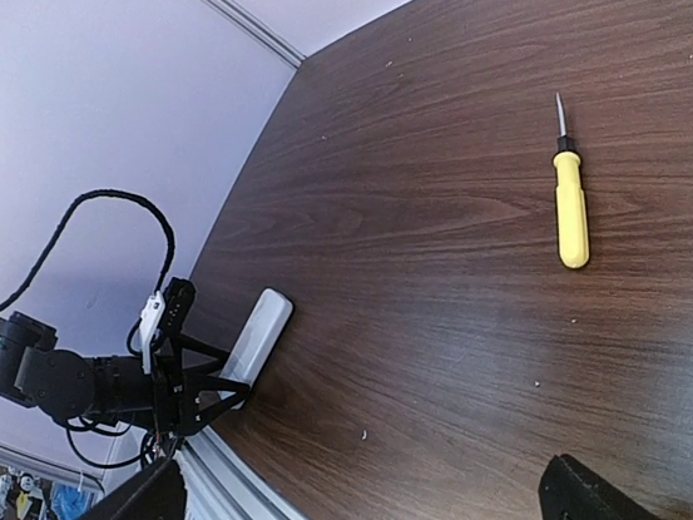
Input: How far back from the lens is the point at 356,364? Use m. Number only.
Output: 0.339
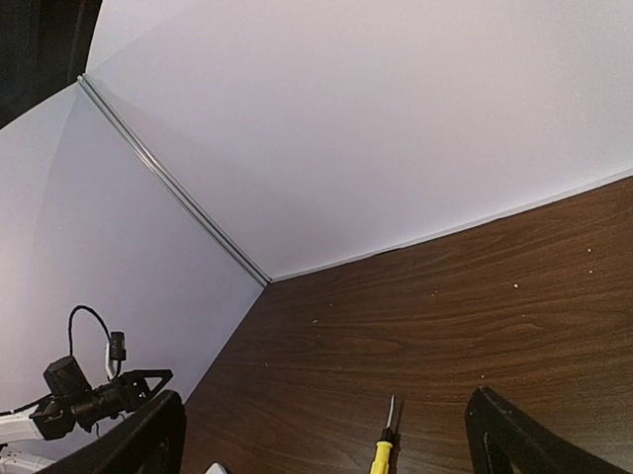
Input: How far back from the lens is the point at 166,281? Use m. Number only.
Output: 0.886
